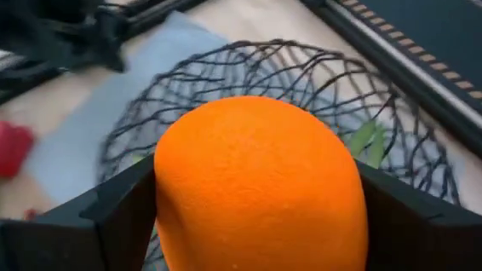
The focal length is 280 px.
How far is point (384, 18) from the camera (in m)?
0.418
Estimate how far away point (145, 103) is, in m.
0.434
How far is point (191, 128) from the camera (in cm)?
8.8
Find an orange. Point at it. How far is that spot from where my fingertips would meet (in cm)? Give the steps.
Where the fingertips would meet: at (242, 166), depth ≈ 10.9 cm
Orange: at (257, 187), depth ≈ 7.3 cm
Forward = object depth - fingertip depth = 7.3 - 10.9 = -3.6 cm
Right of the fingertips ≈ 0.1 cm
Down from the fingertips ≈ -0.1 cm
Total distance = sqrt(forward^2 + right^2 + down^2) = sqrt((-3.6)^2 + 0.1^2 + (-0.1)^2) = 3.6 cm
